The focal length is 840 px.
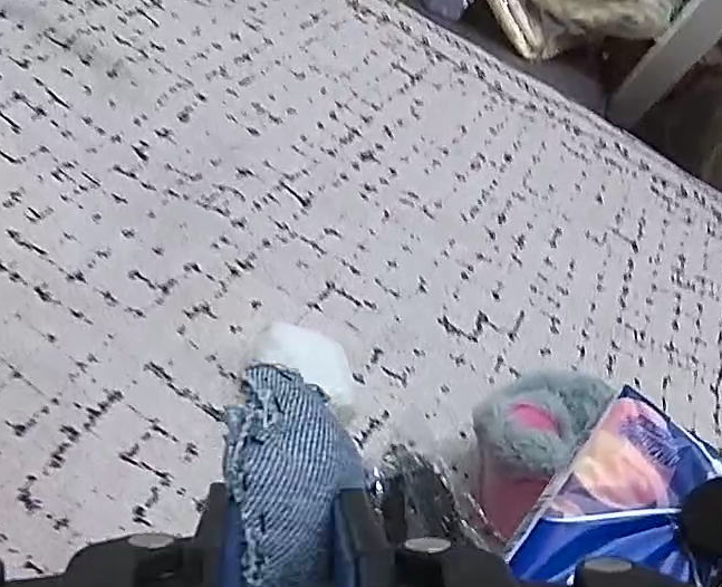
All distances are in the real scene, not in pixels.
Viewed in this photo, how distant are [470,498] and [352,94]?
13.52 inches

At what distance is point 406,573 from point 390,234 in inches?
15.30

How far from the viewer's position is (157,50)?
21.12 inches

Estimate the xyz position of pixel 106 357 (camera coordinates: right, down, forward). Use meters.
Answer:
(-0.110, 0.028, 0.346)

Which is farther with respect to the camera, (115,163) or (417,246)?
(417,246)

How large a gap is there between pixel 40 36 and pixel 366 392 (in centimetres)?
31.9

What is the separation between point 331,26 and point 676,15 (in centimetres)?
42.7

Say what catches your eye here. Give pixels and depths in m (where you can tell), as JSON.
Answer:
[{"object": "plush toy", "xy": [535, 420], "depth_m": 0.330}, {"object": "packet", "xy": [613, 492], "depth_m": 0.193}, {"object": "white ball", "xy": [311, 353]}]

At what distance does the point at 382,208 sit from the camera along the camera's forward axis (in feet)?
1.63

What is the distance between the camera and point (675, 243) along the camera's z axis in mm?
620

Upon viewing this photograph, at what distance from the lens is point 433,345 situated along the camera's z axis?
16.76 inches

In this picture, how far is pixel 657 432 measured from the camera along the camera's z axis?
19.9 centimetres

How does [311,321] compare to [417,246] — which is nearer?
[311,321]

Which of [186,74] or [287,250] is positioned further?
[186,74]

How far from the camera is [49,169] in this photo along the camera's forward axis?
0.42 meters

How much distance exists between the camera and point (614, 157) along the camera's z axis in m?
0.69

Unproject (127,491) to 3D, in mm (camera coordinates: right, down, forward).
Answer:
(-90, 77, 308)

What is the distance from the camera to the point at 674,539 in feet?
0.61
